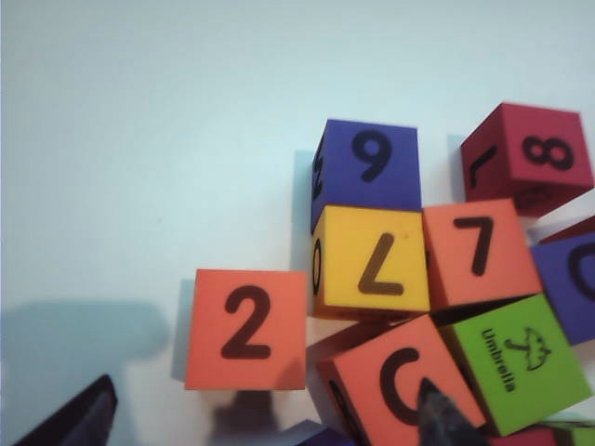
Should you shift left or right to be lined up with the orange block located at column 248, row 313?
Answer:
left
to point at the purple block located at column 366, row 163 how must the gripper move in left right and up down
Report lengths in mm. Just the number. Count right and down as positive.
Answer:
40, 0
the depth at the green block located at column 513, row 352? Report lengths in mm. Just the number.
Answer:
195
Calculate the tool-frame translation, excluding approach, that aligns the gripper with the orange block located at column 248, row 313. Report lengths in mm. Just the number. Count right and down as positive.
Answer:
-16, 44
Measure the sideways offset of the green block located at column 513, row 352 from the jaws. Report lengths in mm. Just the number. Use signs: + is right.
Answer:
104
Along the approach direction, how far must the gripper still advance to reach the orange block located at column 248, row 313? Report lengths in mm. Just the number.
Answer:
77
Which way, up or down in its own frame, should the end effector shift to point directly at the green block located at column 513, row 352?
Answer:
down
